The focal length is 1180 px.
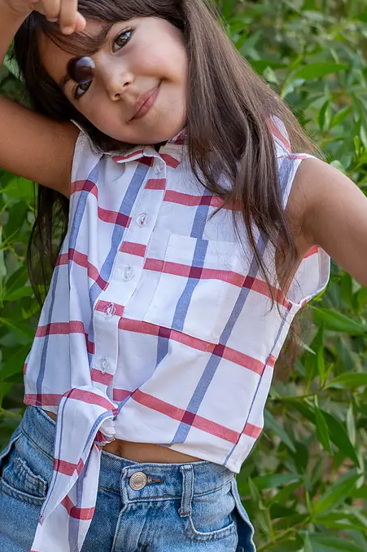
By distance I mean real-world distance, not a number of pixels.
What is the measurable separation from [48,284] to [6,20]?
0.53 m

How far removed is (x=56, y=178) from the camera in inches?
70.8

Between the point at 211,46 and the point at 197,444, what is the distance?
549 millimetres

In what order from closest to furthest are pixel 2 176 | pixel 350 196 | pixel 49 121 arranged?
pixel 350 196 → pixel 49 121 → pixel 2 176

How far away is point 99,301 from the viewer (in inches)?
62.0

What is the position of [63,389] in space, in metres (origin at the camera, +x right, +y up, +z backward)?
(-0.16, -0.15, -1.61)

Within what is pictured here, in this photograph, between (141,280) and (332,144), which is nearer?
(141,280)

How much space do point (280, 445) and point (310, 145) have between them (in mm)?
957

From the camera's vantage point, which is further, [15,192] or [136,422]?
[15,192]

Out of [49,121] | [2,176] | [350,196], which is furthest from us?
[2,176]

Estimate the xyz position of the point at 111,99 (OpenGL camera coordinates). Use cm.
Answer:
(-10, 24, -158)

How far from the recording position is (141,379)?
1.57 m

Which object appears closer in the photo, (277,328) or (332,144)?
(277,328)

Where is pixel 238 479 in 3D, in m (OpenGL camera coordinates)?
(0.10, -0.38, -2.27)

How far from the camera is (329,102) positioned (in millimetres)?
2384

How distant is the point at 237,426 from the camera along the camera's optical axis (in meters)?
1.60

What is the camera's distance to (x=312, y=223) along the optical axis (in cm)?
155

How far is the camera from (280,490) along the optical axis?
7.57ft

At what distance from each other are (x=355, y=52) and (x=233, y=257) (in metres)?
1.46

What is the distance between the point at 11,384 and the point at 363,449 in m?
0.90

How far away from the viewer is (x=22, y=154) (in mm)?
1766

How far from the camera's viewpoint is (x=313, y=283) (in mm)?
1625

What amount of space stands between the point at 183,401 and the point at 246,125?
0.38 m
